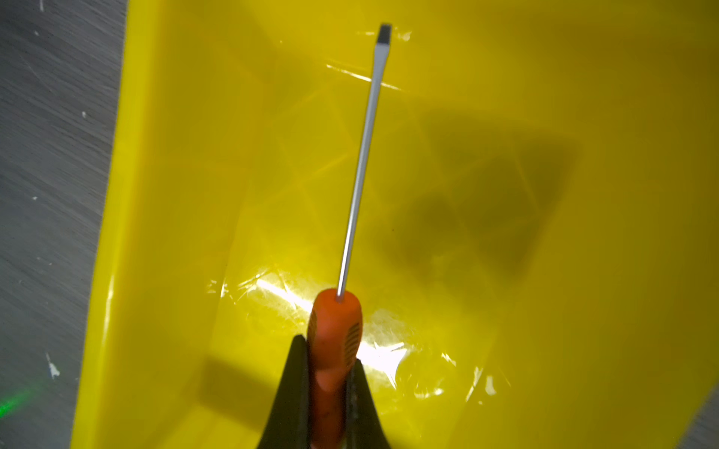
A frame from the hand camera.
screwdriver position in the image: (360,175)
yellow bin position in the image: (163,195)
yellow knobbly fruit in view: no
